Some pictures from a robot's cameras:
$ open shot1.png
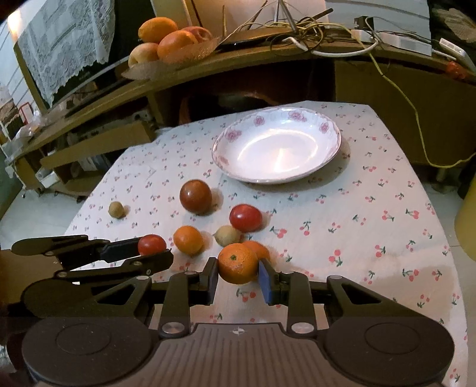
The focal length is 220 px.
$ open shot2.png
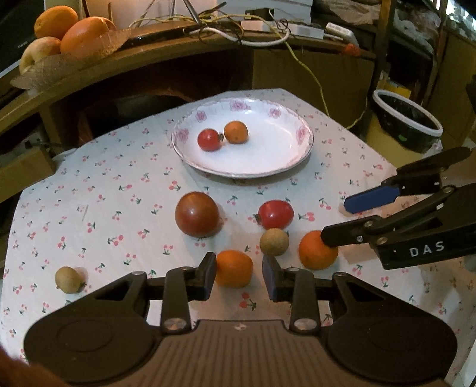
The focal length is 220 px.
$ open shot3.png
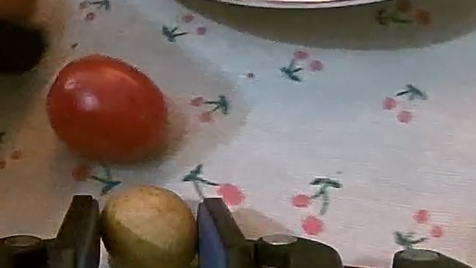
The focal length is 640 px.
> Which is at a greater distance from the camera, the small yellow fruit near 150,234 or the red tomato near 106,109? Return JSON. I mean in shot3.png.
{"estimate": "red tomato"}
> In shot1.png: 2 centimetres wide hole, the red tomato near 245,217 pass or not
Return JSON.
{"estimate": false}
